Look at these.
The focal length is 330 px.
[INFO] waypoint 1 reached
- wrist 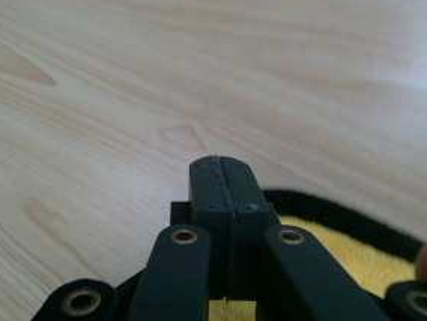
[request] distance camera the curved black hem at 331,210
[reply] 11.1 cm.
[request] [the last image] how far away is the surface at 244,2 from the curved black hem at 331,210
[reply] 12.5 cm.
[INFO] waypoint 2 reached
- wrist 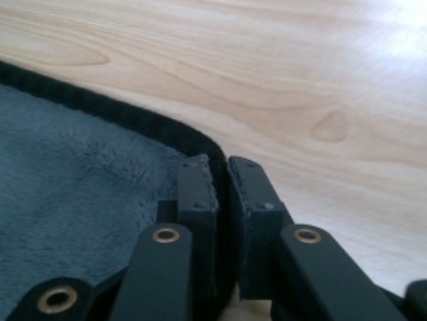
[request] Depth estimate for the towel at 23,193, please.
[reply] 10.7 cm.
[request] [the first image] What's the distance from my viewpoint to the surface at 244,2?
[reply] 17.9 cm.
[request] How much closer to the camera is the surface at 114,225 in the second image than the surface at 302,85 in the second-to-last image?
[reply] 5.6 cm.
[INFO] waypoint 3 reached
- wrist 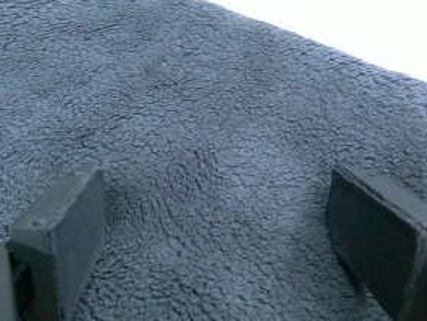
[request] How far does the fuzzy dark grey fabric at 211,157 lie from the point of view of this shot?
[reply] 9.8 cm.
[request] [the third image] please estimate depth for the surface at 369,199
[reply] 7.7 cm.
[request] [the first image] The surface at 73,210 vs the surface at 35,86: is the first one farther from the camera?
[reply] No.
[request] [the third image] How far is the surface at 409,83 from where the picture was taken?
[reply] 11.1 cm.
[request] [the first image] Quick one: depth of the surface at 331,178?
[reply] 12.9 cm.
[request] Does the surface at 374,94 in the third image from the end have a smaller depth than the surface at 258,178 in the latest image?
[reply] No.
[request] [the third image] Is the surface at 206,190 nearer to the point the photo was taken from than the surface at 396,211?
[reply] No.
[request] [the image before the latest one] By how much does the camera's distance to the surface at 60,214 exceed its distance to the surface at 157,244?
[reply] 3.4 cm.
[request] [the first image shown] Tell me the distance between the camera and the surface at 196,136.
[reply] 14.0 cm.
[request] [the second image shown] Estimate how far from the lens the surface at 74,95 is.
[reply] 13.5 cm.
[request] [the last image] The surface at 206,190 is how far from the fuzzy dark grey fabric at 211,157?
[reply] 1.0 cm.
